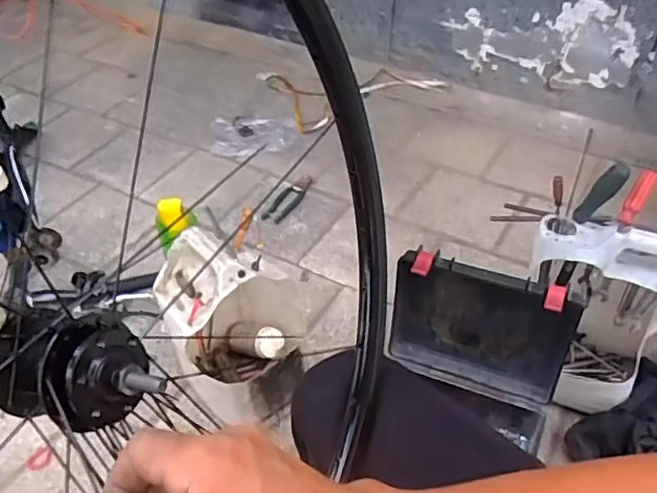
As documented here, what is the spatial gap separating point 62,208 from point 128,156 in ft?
0.814

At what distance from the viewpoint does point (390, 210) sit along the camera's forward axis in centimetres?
149.0

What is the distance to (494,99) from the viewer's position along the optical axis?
70.22 inches

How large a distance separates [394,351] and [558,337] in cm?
27.3

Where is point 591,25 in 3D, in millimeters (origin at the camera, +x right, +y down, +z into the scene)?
(664, -556, 1549)

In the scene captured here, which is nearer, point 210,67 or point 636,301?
point 636,301

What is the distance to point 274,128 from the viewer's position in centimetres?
173.5

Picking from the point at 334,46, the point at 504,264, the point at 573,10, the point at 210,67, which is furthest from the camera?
the point at 210,67

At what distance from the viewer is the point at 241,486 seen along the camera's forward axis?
28.6 centimetres

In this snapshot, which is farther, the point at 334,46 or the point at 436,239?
the point at 436,239

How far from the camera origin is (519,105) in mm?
1762

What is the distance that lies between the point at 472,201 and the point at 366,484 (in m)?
1.237

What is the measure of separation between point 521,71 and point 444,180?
1.391 ft

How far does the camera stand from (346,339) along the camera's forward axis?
1203 millimetres

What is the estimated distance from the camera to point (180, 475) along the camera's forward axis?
0.288 meters

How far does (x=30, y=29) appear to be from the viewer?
7.045 feet

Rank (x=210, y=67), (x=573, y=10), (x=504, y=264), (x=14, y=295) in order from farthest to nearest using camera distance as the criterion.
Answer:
(x=210, y=67) → (x=573, y=10) → (x=504, y=264) → (x=14, y=295)

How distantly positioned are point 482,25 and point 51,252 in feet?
4.181

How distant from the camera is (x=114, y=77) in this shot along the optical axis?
1.791 meters

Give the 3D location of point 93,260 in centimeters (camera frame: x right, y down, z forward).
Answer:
(-54.3, 3.2, 137.9)

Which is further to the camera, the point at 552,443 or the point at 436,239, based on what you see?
the point at 436,239

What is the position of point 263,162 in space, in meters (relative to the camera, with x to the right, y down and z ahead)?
(-0.173, -0.219, 1.592)

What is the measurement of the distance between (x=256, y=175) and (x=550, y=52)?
85.3cm
